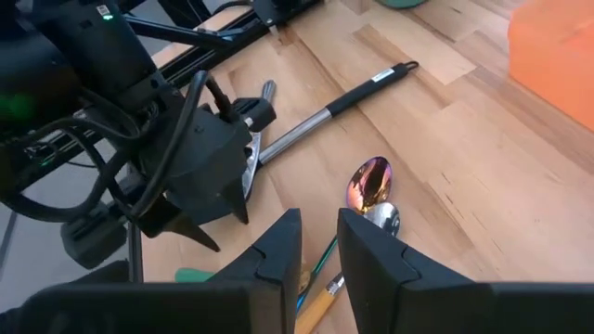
Pixel (584, 111) sits 0.264 metres from the camera.
Pixel (92, 250) sits 0.190 metres from the camera.
Comparing how far pixel (481, 77) and pixel (307, 99) are from the camera, the farther is pixel (307, 99).
Looking through the camera, pixel (262, 183) is about 0.372 metres away.
Pixel (59, 118) appears at a camera distance of 0.162 metres.
The camera sees pixel (270, 149) at a depth of 0.379 metres.
